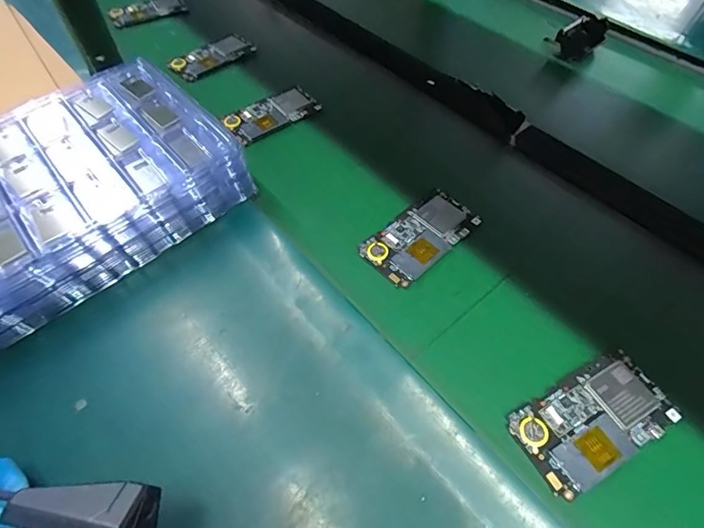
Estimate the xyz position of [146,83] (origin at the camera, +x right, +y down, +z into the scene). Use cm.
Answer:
(-22.7, -19.9, 45.7)

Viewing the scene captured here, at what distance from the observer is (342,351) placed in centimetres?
34.7

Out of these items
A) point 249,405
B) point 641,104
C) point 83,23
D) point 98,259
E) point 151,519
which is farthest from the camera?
point 641,104

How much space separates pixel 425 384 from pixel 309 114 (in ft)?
1.228

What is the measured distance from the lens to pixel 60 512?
0.206 metres

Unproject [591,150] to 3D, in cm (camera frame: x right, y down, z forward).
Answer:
(36.0, -17.1, 62.2)

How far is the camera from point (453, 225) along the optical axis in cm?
42.7

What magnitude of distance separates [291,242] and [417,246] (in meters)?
0.126

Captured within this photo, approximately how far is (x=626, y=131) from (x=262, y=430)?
0.640m

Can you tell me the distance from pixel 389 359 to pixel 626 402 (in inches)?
7.41

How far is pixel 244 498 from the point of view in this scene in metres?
0.291

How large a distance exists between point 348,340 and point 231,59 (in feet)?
1.596

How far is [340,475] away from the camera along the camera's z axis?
30.0 cm

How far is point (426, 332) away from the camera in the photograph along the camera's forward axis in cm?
36.5

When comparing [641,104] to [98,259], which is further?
[641,104]

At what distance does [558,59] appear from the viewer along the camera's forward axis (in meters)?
0.627

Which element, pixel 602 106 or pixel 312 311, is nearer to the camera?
pixel 312 311

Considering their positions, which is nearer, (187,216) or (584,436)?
(584,436)

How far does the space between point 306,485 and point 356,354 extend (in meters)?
0.103

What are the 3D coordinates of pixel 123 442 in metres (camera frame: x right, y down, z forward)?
(-0.174, 0.136, 0.314)

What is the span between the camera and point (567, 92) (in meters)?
0.622

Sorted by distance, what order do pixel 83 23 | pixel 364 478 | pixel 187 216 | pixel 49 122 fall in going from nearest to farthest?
pixel 364 478
pixel 187 216
pixel 49 122
pixel 83 23

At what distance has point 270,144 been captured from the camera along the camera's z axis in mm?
504
